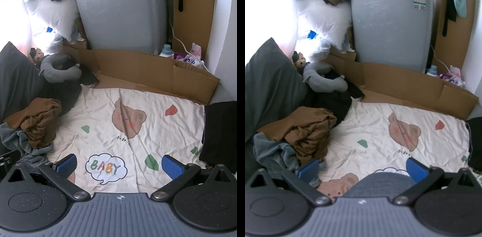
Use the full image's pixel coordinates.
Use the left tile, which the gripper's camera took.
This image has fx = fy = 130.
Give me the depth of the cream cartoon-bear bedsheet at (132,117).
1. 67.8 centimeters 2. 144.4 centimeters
1.
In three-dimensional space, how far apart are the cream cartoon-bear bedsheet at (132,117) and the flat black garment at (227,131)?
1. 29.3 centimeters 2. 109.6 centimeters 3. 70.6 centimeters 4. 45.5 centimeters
4.
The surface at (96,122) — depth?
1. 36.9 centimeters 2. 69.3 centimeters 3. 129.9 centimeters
2.
